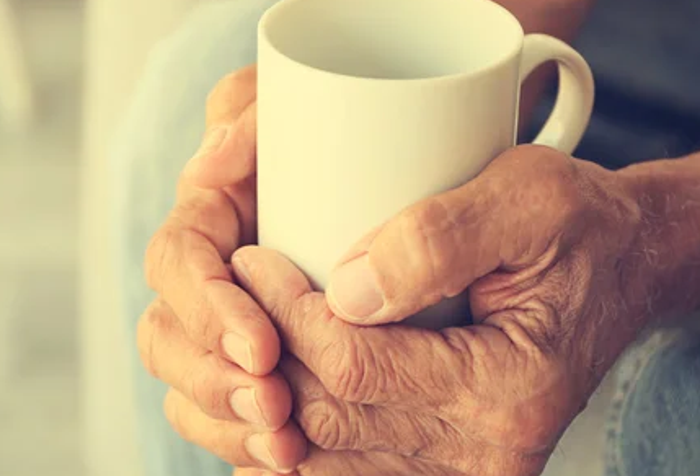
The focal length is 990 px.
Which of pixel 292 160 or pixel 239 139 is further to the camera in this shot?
pixel 239 139

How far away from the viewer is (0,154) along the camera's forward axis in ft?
5.08

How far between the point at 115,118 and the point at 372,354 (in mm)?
456

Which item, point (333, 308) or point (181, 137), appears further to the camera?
point (181, 137)

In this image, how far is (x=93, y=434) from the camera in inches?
36.5

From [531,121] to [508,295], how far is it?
0.19 meters

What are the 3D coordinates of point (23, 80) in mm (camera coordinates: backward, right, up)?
(-1669, -556, 268)

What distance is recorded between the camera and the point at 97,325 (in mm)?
875

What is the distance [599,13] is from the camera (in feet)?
2.15

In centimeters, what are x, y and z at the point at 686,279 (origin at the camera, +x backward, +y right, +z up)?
(-52, 17, -2)

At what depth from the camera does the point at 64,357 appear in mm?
1166

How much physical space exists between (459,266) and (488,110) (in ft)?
0.22

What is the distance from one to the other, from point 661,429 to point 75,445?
28.4 inches

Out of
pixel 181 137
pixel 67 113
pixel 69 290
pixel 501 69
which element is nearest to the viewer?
pixel 501 69

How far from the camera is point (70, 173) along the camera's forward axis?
1519 millimetres

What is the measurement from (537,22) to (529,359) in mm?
266

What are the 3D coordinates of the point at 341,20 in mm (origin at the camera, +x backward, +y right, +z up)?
(-443, -4, 97)

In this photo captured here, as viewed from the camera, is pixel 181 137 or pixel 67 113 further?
pixel 67 113

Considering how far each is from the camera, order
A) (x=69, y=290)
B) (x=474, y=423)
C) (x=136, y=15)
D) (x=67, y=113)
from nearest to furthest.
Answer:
(x=474, y=423) < (x=136, y=15) < (x=69, y=290) < (x=67, y=113)

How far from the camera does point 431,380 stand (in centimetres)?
44

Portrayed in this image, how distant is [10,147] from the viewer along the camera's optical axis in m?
1.57

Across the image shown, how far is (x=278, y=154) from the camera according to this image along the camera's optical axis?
1.31ft

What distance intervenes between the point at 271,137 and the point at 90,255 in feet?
1.68
